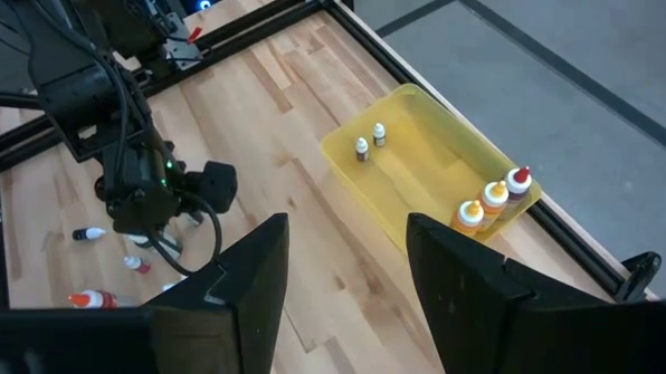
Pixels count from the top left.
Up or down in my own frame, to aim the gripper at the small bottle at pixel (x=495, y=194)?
Down

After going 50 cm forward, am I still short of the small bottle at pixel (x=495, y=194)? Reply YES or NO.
NO

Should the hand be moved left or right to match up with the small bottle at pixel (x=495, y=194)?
Right

